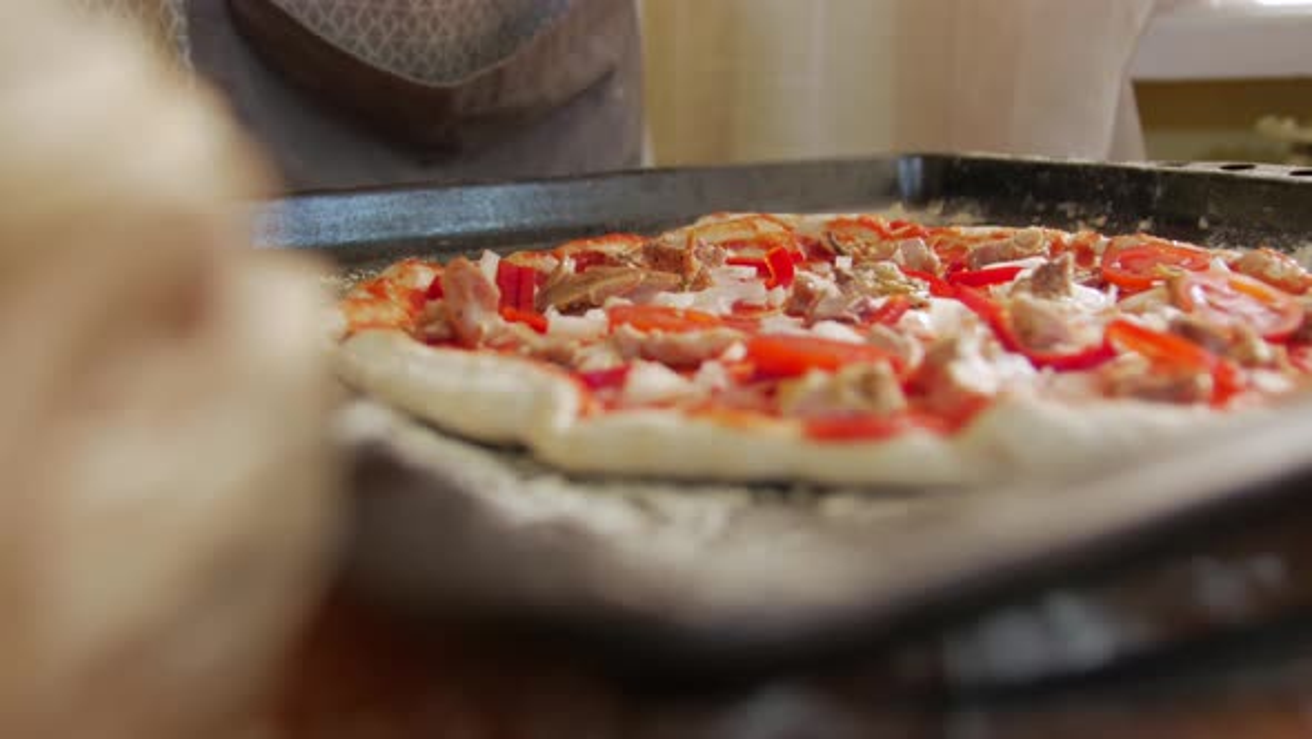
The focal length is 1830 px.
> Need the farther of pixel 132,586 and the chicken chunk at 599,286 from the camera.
chicken chunk at 599,286
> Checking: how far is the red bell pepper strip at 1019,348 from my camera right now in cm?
57.1
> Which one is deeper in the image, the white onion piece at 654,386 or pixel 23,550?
white onion piece at 654,386
